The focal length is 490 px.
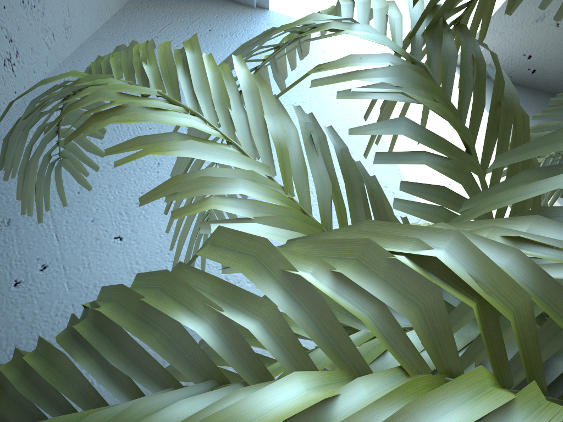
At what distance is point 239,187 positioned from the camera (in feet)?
1.05

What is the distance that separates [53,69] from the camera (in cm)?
127

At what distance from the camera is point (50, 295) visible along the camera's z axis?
850 mm

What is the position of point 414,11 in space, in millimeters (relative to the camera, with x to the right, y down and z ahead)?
(104, -155, 379)

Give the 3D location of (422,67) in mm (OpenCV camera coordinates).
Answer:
(104, -106, 360)

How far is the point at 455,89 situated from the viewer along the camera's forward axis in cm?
159

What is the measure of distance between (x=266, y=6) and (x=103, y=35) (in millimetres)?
584

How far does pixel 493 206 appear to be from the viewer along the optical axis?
8.6 inches

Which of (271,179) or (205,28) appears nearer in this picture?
(271,179)

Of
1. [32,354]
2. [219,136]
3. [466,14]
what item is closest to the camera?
[32,354]

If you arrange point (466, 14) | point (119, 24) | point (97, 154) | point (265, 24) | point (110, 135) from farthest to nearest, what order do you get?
point (265, 24) → point (119, 24) → point (110, 135) → point (97, 154) → point (466, 14)

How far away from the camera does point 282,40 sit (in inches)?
20.2

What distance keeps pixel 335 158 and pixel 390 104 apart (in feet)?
2.63

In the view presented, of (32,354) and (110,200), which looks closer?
(32,354)

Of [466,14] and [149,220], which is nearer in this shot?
[466,14]

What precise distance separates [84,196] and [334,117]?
2.29 feet

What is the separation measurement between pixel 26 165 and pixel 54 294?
392mm

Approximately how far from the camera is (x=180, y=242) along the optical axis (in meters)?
0.76

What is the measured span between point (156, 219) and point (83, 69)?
555 millimetres

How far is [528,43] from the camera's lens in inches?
57.4

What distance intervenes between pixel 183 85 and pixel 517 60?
151 cm

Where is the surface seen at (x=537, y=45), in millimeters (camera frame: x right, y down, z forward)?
(767, -494, 1458)

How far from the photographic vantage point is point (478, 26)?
1.43 feet
